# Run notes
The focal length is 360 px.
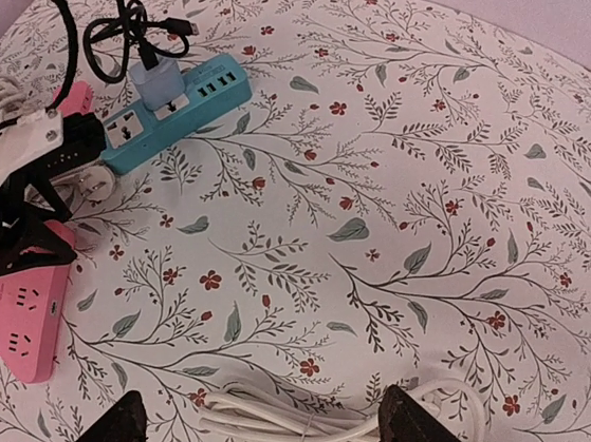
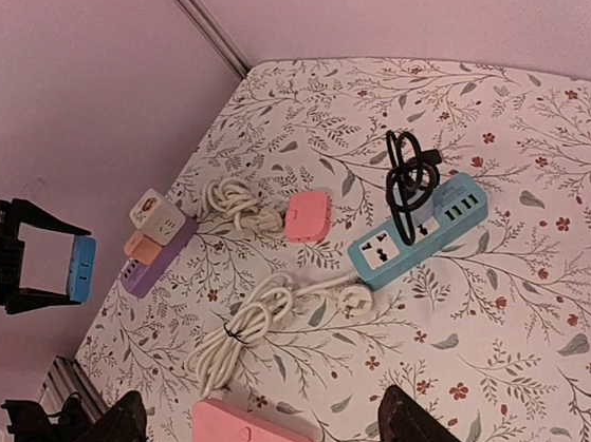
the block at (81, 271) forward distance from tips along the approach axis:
0.202 m
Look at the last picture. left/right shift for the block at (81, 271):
0.165 m left
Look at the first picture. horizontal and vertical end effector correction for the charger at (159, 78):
0.085 m left / 0.081 m up
